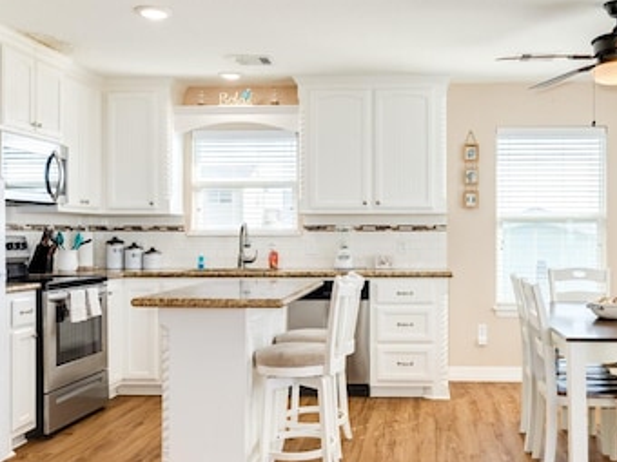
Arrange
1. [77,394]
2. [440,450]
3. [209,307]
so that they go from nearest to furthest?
1. [209,307]
2. [440,450]
3. [77,394]

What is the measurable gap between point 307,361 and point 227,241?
267cm

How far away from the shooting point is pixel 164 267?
18.1ft

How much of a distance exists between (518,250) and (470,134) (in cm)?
106

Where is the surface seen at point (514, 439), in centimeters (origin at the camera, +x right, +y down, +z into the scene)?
(122, 124, 361)

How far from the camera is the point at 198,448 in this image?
304 cm

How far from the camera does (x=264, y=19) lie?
3752 mm

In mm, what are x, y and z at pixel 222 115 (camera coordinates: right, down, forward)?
(-692, -961, 5360)

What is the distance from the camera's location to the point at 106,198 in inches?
210

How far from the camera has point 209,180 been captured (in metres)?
5.58

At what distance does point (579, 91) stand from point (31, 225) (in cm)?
437

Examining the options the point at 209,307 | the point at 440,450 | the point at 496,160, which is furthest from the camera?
the point at 496,160

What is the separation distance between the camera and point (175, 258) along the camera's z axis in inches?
218

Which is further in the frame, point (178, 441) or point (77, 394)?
point (77, 394)

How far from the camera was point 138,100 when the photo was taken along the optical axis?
17.5ft

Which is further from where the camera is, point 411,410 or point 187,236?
point 187,236

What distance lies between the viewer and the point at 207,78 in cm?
532

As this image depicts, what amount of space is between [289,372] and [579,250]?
127 inches

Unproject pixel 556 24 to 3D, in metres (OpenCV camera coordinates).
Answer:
(1.47, -1.23, 3.57)

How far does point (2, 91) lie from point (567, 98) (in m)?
4.11

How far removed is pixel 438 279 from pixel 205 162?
2297mm

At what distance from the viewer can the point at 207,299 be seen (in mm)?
2895
